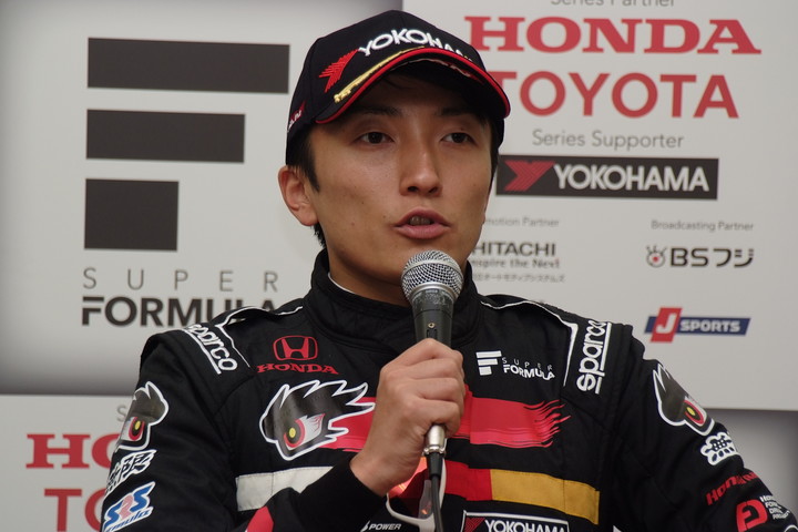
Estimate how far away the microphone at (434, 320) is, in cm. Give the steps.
Edge pixels: (431, 250), (431, 453)
True size across the view ≈ 16.7 cm
Size in the image = 453 - 250 = 203 px
Focal length ≈ 4960 px
Distance = focal length · true size / size in the image = 4960 · 16.7 / 203 = 408.0 cm
